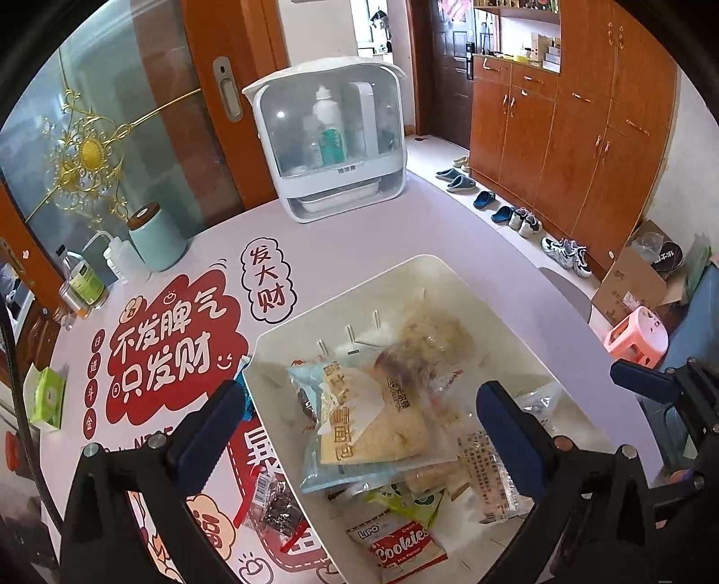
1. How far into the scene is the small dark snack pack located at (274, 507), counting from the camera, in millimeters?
Approximately 223 millimeters.
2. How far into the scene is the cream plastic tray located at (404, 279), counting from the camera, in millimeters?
Approximately 313 millimeters.
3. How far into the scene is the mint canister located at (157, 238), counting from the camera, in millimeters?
Approximately 443 millimeters.
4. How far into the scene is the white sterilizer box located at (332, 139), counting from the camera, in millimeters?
Approximately 419 millimeters.
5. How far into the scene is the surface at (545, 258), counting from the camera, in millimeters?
Approximately 1331 millimeters.
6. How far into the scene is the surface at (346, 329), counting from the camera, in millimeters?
Approximately 317 millimeters.
